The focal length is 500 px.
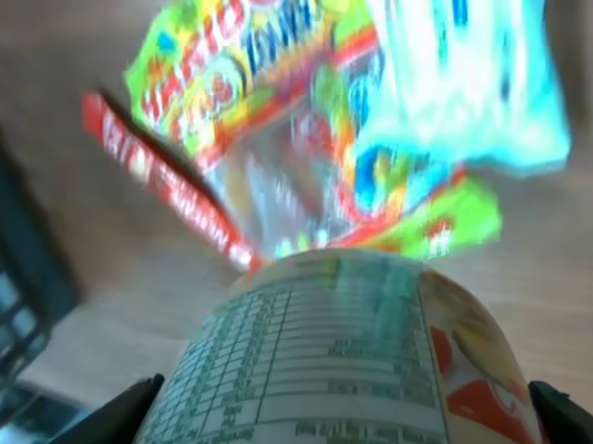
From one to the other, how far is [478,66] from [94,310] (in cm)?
43.1

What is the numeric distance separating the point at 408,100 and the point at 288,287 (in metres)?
0.119

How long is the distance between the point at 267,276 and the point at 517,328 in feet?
0.660

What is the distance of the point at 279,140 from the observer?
8.80 inches

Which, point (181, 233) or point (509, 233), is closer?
point (509, 233)

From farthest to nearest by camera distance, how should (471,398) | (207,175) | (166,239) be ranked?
1. (166,239)
2. (207,175)
3. (471,398)

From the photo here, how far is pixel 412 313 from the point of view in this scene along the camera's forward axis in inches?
3.20

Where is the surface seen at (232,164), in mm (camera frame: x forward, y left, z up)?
(240, 30, 27)

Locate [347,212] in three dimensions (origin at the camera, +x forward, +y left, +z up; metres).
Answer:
(0.216, -0.022, 0.004)

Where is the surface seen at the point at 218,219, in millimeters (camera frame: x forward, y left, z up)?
(311, 47, 1)

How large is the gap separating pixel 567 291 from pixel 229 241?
0.193 metres

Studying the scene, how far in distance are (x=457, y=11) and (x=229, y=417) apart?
148 mm

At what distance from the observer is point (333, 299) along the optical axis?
8.4 cm

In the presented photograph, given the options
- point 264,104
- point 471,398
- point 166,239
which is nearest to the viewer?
point 471,398

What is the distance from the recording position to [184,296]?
1.306 ft

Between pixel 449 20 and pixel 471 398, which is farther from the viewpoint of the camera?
pixel 449 20

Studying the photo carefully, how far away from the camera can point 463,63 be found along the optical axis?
167 mm

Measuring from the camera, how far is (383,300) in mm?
83

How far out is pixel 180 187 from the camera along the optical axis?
0.313m

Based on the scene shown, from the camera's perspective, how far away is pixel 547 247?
8.64 inches

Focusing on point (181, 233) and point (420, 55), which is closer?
point (420, 55)

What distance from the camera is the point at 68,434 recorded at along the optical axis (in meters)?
0.073

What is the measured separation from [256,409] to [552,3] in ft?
0.582
